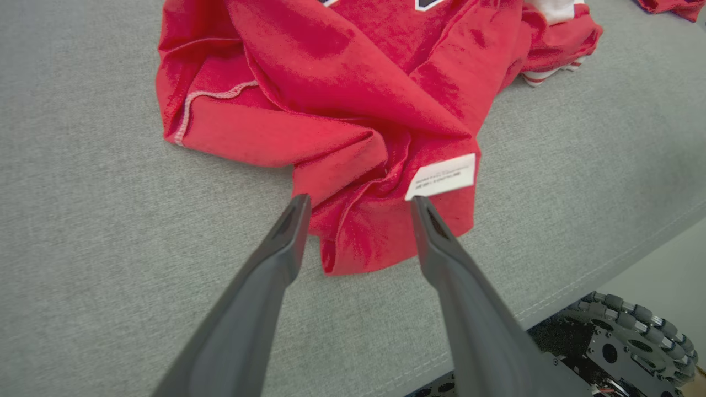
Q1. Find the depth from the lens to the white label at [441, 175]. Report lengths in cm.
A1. about 13.0 cm

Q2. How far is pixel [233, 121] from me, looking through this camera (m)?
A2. about 0.154 m

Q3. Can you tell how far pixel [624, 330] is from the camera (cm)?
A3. about 34.3 cm

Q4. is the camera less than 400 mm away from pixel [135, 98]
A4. yep

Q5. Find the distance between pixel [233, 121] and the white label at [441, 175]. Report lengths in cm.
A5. about 11.9 cm

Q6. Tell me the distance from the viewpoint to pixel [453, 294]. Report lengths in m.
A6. about 0.071 m

